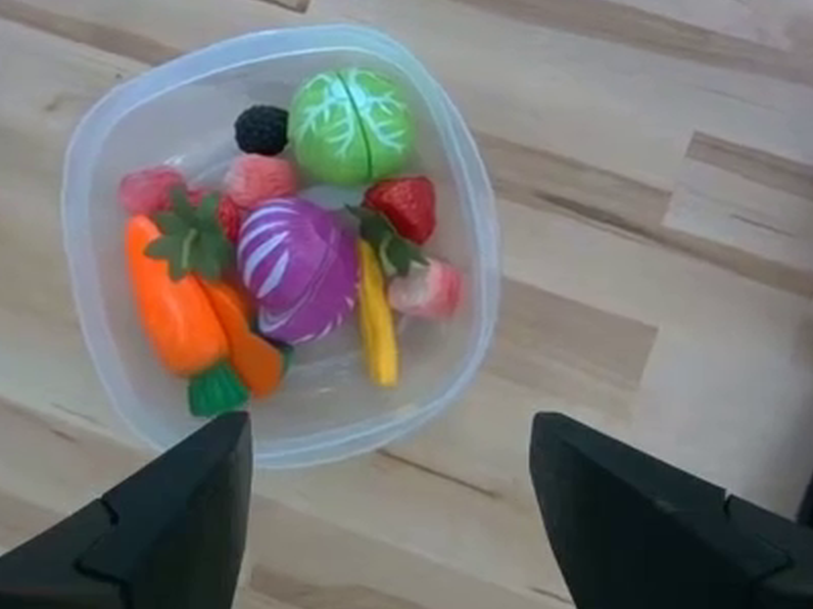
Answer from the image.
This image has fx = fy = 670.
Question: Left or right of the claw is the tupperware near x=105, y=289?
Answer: My answer: left.

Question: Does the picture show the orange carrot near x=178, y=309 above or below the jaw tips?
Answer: In the picture, the orange carrot near x=178, y=309 is above the jaw tips.

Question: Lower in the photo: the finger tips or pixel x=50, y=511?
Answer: In the photo, pixel x=50, y=511 appears lower than the finger tips.

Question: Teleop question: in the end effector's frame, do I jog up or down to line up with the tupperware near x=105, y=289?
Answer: You'd move down.

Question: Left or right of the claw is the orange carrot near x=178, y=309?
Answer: My answer: left.

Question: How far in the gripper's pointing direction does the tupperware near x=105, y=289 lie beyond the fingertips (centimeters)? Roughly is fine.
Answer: 21cm more.

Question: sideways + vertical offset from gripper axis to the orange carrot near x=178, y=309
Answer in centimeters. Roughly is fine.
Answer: Shift 8cm left and 3cm down.

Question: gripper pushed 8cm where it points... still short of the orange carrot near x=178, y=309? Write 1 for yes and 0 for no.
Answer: 1

